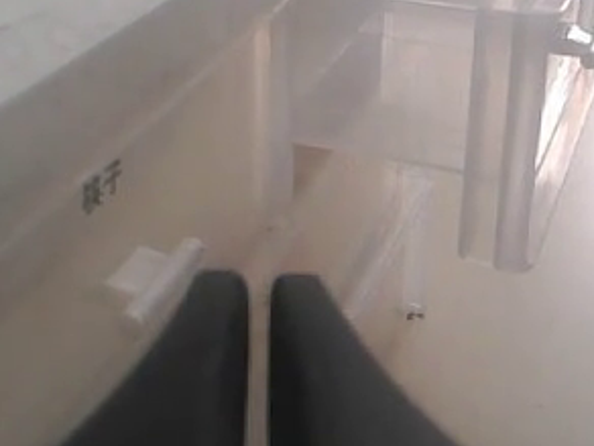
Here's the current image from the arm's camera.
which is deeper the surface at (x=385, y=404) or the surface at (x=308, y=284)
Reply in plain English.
the surface at (x=308, y=284)
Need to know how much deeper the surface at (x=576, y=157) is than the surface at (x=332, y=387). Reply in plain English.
My estimate is 56.5 centimetres.
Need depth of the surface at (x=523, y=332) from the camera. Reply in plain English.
About 49.6 centimetres from the camera.
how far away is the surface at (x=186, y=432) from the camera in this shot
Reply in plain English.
The depth is 8.1 centimetres.
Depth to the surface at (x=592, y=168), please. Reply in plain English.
64.0 centimetres from the camera.
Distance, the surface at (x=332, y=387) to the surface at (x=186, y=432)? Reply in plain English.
They're about 1.5 centimetres apart.
